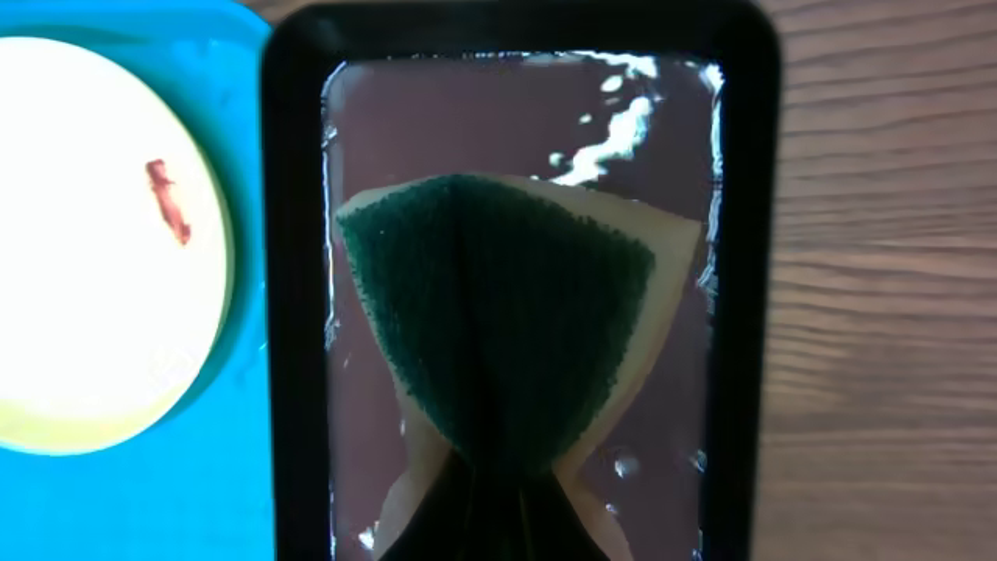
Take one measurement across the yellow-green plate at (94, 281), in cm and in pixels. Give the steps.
Real size: about 17.9 cm
Edge pixels: (116, 66), (116, 444)
Apparent size = 444 - 66 = 378 px
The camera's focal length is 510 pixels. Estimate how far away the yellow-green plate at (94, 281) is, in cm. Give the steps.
Depth = focal length * real size / apparent size = 510 * 17.9 / 378 = 24.2 cm
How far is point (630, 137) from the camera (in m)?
0.21
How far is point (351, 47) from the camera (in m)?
0.21
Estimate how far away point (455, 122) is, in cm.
21.8
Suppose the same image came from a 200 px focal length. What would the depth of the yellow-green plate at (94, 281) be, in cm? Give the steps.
Depth = focal length * real size / apparent size = 200 * 17.9 / 378 = 9.5 cm
